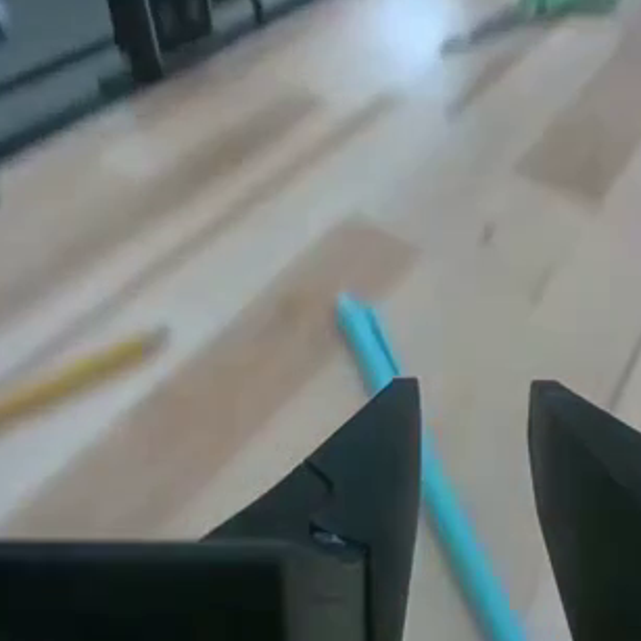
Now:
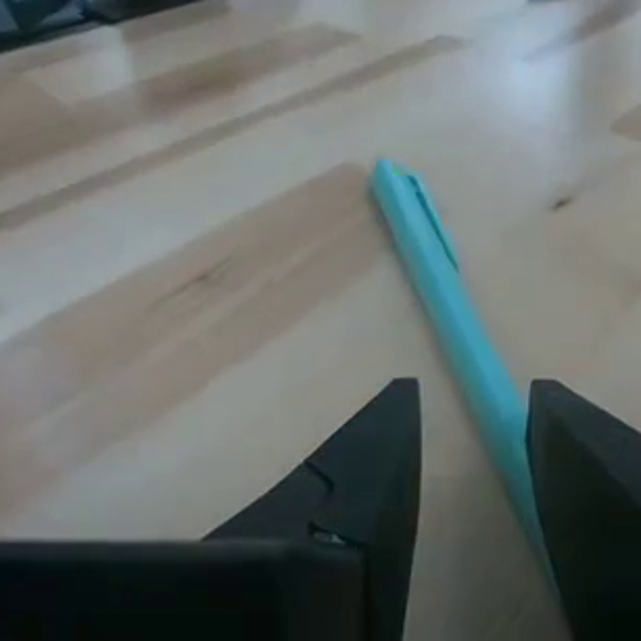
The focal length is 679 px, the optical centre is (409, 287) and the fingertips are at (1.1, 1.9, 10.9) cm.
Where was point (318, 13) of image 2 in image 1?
[283, 76]
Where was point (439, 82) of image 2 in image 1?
[390, 138]
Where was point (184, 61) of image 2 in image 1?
[203, 136]
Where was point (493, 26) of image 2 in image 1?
[417, 80]
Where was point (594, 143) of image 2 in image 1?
[504, 182]
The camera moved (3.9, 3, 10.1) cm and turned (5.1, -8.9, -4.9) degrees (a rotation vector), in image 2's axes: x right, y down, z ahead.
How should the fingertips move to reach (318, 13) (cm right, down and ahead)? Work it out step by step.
In image 1: (283, 76)
Lens distortion: small
Corrected for the turn = (283, 76) rotated by (-5.1, 8.9, 4.9) degrees = (407, 138)
Shift in y = 138 - 13 = 125 px
Pixels from centre = 138 - 287 = -149 px
Depth = (focal length · move down - pixels from centre · move ahead) / shift = (679 · 3 - (-149) · 10.1) / 125 = (2037 - (-1504.9)) / 125 = 3541.9 / 125 = 28.3 cm
Right of the camera = (x - centre x) · depth / focal length = (318 - 409) · 28.3 / 679 = -3.8 cm
Down from the camera = (y - centre y) · depth / focal length = (13 - 287) · 28.3 / 679 = -11.4 cm
From the fingertips = (right, down, depth) - fingertips = (-3.8, -11.4, 28.3) - (1.1, 1.9, 10.9) = (-4.9, -13.3, 17.4) cm
Between the fingers? no
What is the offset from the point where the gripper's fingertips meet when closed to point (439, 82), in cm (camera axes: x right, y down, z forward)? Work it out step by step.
In image 1: (390, 138)
Lens distortion: small
Corrected for the turn = (390, 138) rotated by (-5.1, 8.9, 4.9) degrees = (506, 203)
Shift in y = 203 - 82 = 121 px
Pixels from centre = 203 - 287 = -84 px
Depth = (focal length · move down - pixels from centre · move ahead) / shift = (679 · 3 - (-84) · 10.1) / 121 = (2037 - (-848.4)) / 121 = 2885.4 / 121 = 23.8 cm
Right of the camera = (x - centre x) · depth / focal length = (439 - 409) · 23.8 / 679 = 1.1 cm
Down from the camera = (y - centre y) · depth / focal length = (82 - 287) · 23.8 / 679 = -7.2 cm
From the fingertips = (right, down, depth) - fingertips = (1.1, -7.2, 23.8) - (1.1, 1.9, 10.9) = (0.0, -9.1, 12.9) cm
Between the fingers? no
